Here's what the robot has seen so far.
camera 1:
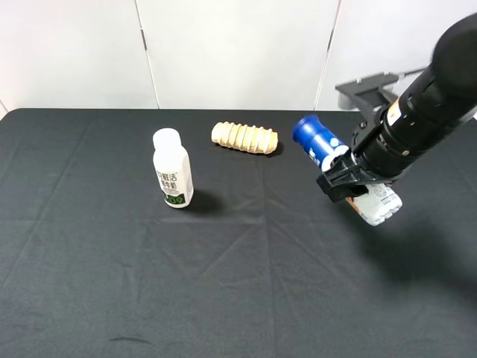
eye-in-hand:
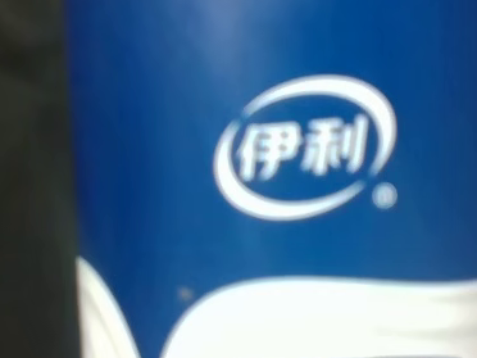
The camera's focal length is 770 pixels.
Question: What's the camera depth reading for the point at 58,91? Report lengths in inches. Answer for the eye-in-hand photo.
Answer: 9.0

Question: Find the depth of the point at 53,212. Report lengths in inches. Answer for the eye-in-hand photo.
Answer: 9.0

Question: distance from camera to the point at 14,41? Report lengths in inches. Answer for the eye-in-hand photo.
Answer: 9.1

